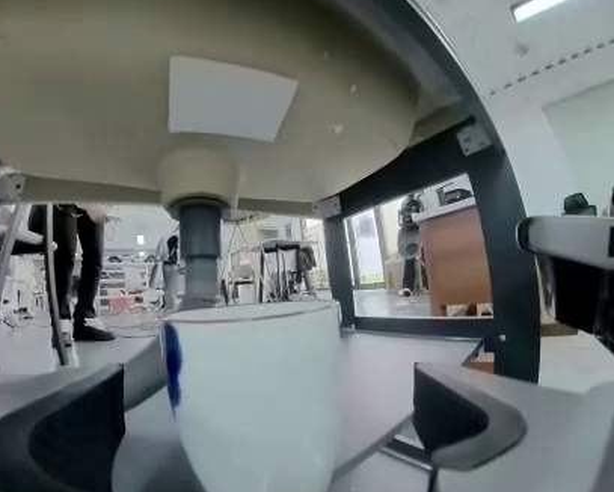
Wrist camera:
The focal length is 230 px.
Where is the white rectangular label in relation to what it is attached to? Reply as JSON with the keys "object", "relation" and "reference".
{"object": "white rectangular label", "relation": "on", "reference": "underside of the sink basin"}
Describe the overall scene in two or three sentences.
The view is from beneath a sink basin held in a dark metal frame, with a drain pipe coming down from it and a white cup-like container between two dark gripper fingers. Behind it is a bright, cluttered indoor workspace with equipment and furniture. Someone's legs in dark trousers are visible on the left.
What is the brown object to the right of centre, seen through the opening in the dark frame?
It is a brown, wood-coloured piece of furniture with a light top, like a desk or cabinet.
Depth estimate for the drain pipe near (199, 248), please. Report lengths in millimetres.
The depth is 176 millimetres.
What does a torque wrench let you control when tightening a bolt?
How much turning force is applied
What distance separates point (128, 100) from the camera? Report lengths in millimetres.
116 millimetres or so.
Point (141, 165) vs point (377, 276): is the first one nearer the camera?
yes
So how far away from us is the grey shelf near (397, 358) in this picture? Report lengths in millimetres.
Roughly 266 millimetres.
